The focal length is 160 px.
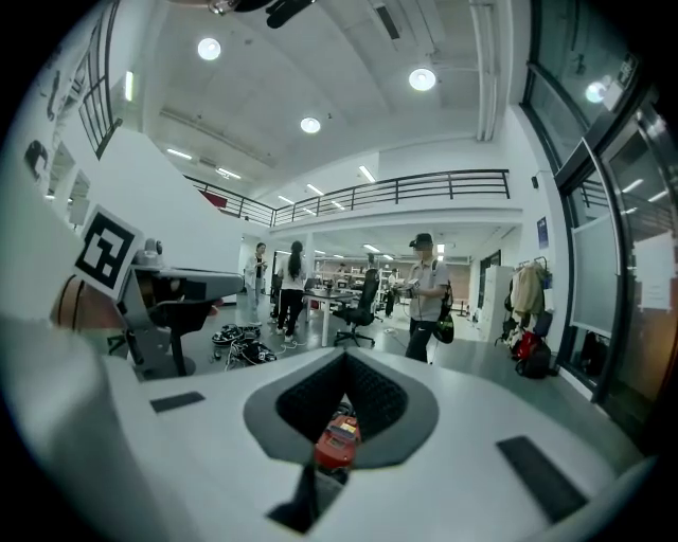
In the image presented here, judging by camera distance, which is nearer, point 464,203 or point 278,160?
point 464,203

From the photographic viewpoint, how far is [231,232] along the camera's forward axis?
3.86 m

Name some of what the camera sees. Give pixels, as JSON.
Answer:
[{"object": "rack", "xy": [527, 288]}]

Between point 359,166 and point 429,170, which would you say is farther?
point 359,166

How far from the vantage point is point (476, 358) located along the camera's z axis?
183.9 cm

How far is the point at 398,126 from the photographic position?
11.235 feet

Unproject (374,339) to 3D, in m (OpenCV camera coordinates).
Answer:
(0.542, 1.275, 2.715)

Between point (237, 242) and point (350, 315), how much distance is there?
388.4cm

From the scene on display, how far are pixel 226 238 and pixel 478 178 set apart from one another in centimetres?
646.0

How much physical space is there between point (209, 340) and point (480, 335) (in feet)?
18.04

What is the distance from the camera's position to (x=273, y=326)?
2858mm

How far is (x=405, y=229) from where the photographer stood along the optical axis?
387.1 cm

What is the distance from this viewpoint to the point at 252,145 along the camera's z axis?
16.656 ft

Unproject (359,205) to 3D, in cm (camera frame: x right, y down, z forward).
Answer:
(44.7, -185.7, 449.9)

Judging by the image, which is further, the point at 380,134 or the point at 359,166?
the point at 359,166

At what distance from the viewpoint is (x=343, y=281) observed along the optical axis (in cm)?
439.4

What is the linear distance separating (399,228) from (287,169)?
18.604 feet

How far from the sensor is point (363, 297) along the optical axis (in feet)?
7.55
